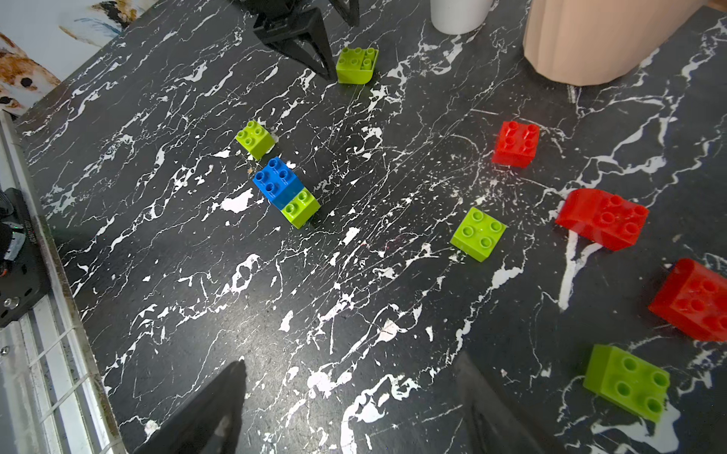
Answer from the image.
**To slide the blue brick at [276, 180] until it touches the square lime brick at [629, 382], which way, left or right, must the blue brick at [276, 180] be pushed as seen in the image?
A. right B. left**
A

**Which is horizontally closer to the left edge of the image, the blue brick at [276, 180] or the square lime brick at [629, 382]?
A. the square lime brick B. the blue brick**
B

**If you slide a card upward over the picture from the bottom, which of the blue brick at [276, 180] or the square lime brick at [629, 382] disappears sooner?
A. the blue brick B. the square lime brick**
B

